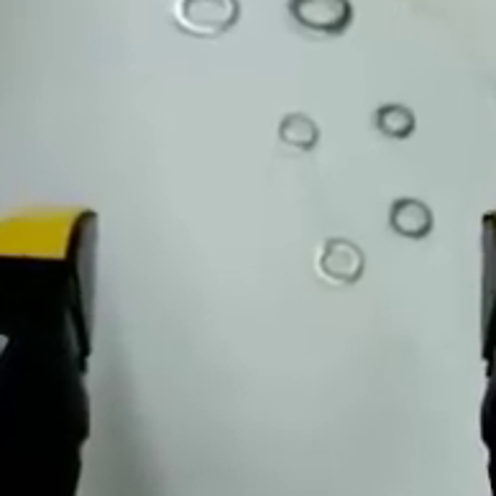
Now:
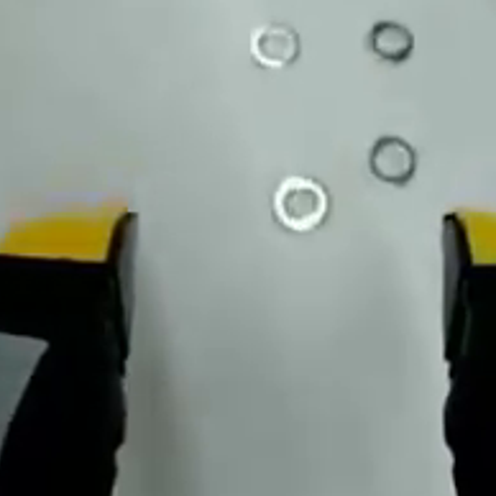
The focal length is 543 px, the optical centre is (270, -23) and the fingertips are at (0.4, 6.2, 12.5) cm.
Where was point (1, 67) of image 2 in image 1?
[42, 168]
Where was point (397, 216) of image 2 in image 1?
[419, 265]
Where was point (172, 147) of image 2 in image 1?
[214, 226]
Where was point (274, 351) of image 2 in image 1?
[326, 392]
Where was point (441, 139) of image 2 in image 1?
[450, 196]
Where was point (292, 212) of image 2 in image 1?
[329, 270]
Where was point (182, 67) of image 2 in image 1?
[214, 157]
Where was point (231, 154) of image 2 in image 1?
[268, 227]
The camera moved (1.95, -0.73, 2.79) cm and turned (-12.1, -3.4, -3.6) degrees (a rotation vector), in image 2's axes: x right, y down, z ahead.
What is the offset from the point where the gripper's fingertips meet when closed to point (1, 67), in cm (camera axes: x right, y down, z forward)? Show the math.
In image 1: (42, 168)
Lens distortion: significant, but it mostly cancels in the depth
With the camera's turn undone = (42, 168) rotated by (12.1, 3.4, 3.6) degrees = (81, 31)
Disparity in x = 81 − 1 = 80 px
Pixels from centre = 81 − 270 = -189 px
Depth = (focal length × move right − pixels from centre × move ahead) / disparity = (543 × 1.95 − (-189) × 2.79) / 80 = (1058.85 − (-527.31)) / 80 = 1586.16 / 80 = 19.8 cm
Right of the camera ≈ -10.8 cm
Down from the camera ≈ 3.7 cm
From the fingertips = (right, down, depth) − fingertips = (-10.8, 3.7, 19.8) − (0.4, 6.2, 12.5) = (-11.2, -2.5, 7.3) cm
Between the fingers? no
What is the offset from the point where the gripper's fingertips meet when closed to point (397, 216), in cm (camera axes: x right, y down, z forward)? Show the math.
In image 1: (419, 265)
Lens distortion: too large to triangulate
Estimated depth ≈ 16.6 cm
Right of the camera ≈ 4.2 cm
Down from the camera ≈ 8.0 cm
From the fingertips = (right, down, depth) − fingertips = (4.2, 8.0, 16.6) − (0.4, 6.2, 12.5) = (3.8, 1.8, 4.1) cm
Between the fingers? no
